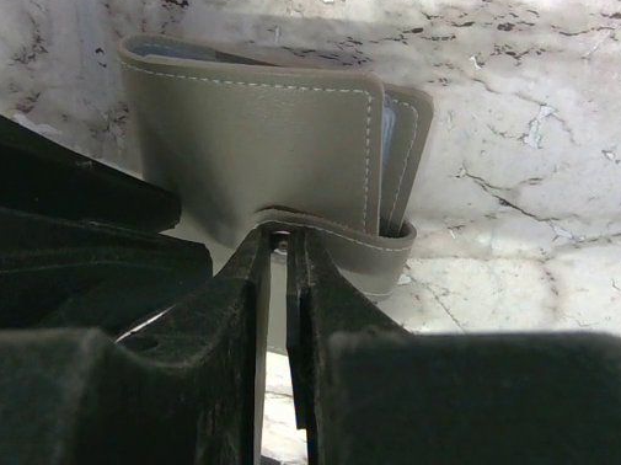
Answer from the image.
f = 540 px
How far does the grey card holder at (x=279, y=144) sit from the gripper fingertips?
0.031m
